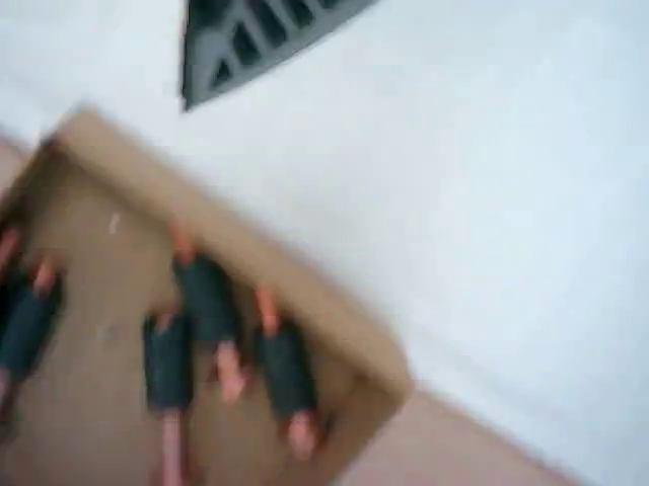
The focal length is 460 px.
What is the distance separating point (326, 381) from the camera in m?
0.350

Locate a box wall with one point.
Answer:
[255,263]
